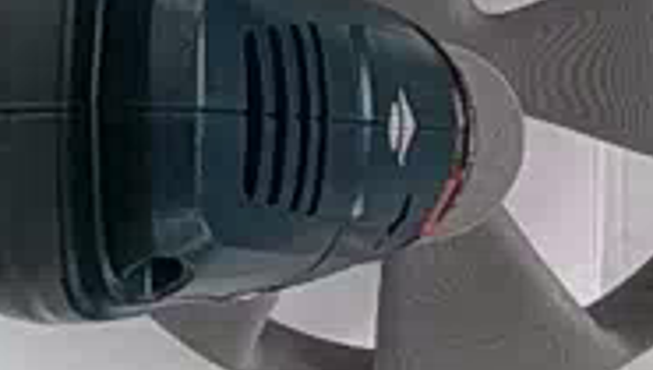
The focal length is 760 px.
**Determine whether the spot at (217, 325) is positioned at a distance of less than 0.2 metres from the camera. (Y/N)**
N

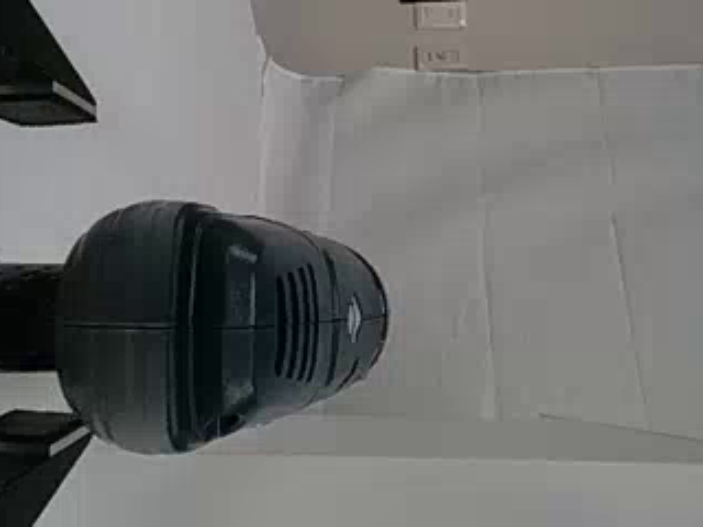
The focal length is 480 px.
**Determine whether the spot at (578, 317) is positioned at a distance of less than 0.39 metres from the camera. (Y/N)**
N

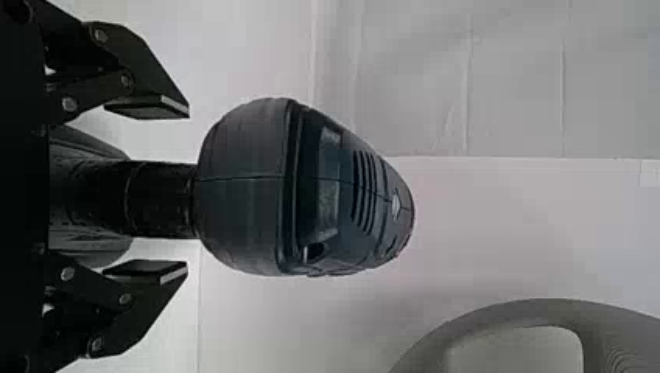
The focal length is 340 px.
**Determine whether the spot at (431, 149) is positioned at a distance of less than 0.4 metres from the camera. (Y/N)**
N

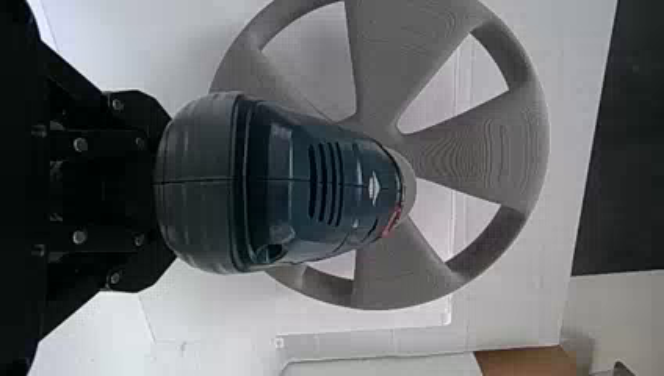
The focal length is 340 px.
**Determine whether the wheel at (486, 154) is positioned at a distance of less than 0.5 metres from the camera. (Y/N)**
Y

